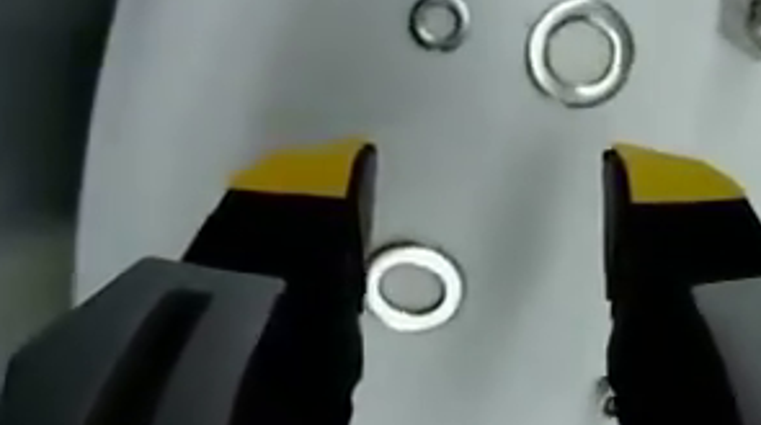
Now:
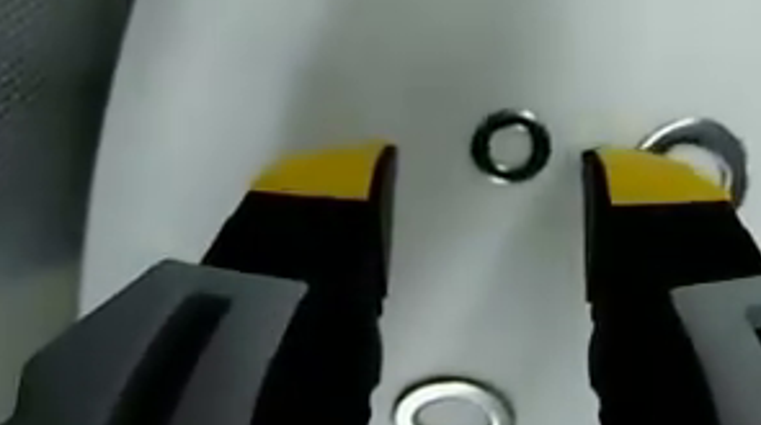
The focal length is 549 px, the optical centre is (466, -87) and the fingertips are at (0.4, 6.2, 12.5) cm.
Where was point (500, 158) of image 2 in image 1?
[430, 29]
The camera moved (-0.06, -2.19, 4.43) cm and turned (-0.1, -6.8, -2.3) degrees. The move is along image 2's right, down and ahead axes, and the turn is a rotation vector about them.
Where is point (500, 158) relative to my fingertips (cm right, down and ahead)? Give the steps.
Match in image 1: (430, 29)
Lens distortion: too large to triangulate
Depth by eye ≈ 12.4 cm
Right of the camera ≈ 0.8 cm
Down from the camera ≈ 6.0 cm
From the fingertips = (right, down, depth) - fingertips = (0.8, 6.0, 12.4) - (0.4, 6.2, 12.5) = (0.4, -0.2, -0.1) cm
Would closing now pinch that exact spot? yes
